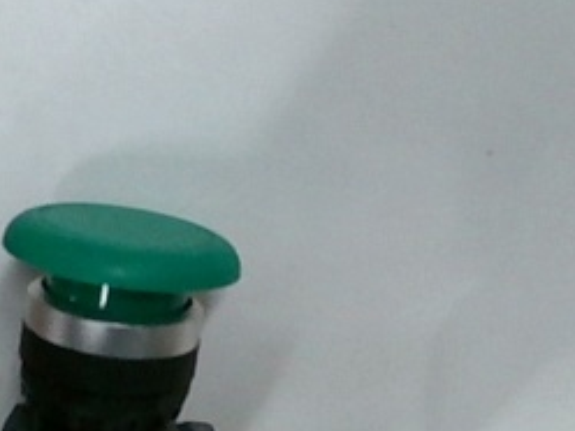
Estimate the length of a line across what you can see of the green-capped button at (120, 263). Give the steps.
Physical size ≈ 3.6 cm
Endpoints: (8, 250), (236, 278)
Apparent size = √((236 - 8)² + (278 - 250)²) = 230 px
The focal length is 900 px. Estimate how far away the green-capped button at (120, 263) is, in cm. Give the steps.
Distance = focal length · physical size / apparent size = 900 · 3.6 / 230 = 14.1 cm
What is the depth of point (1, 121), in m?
0.161
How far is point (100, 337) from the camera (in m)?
0.135
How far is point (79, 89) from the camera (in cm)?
16.2
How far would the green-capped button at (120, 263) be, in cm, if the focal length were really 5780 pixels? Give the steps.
Distance = focal length · physical size / apparent size = 5780 · 3.6 / 230 = 90.5 cm
